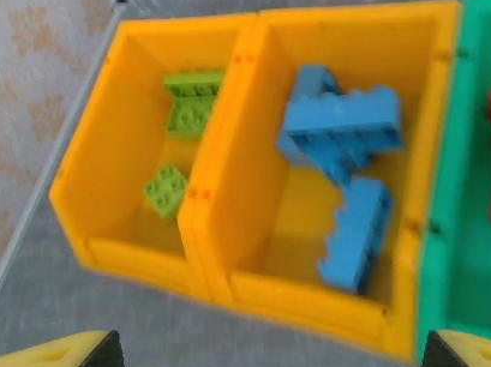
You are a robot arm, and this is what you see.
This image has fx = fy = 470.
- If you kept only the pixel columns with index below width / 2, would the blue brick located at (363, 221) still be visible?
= no
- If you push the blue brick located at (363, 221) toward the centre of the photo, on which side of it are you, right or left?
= right
